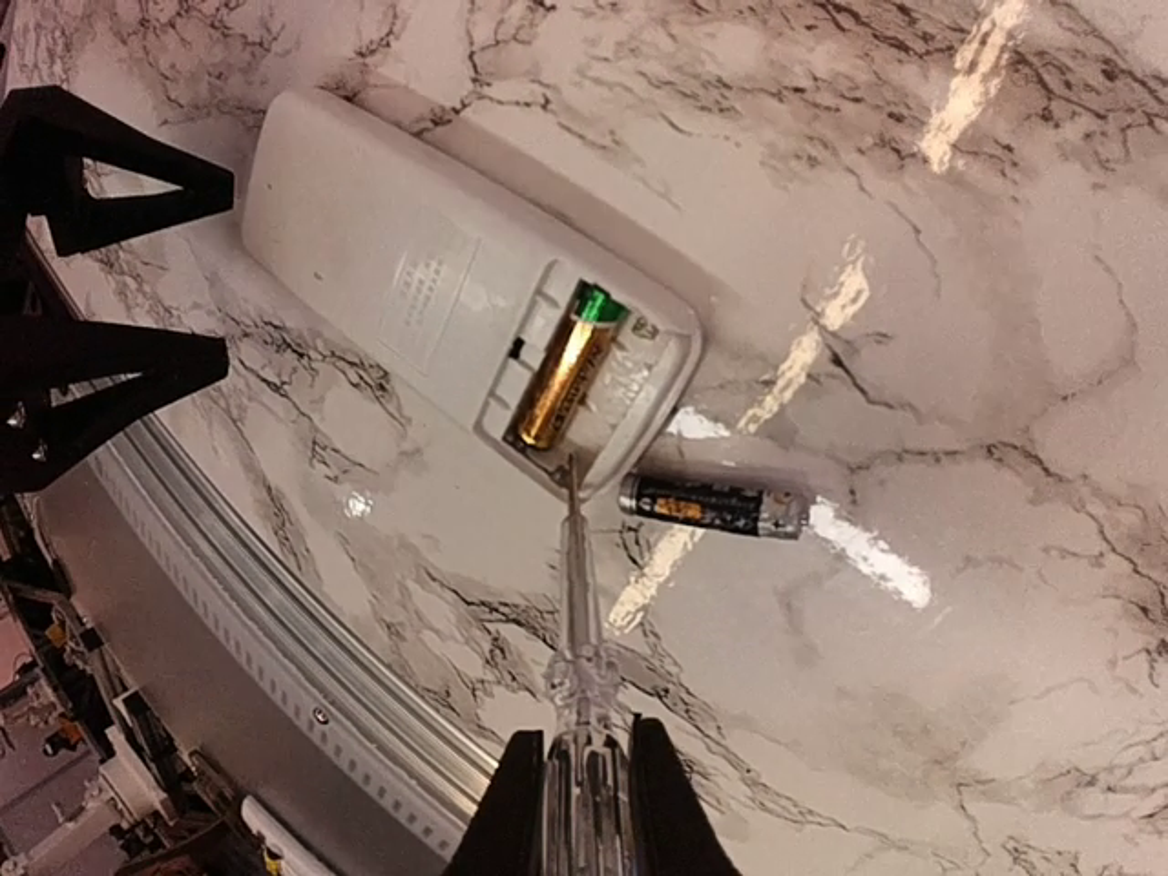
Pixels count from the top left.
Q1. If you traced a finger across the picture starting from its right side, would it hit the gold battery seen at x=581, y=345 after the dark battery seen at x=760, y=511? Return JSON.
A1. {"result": "yes"}

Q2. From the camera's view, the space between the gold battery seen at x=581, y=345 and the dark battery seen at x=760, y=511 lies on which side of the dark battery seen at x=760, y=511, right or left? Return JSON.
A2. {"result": "left"}

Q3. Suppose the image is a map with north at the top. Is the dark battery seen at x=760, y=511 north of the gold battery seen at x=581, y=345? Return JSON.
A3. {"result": "no"}

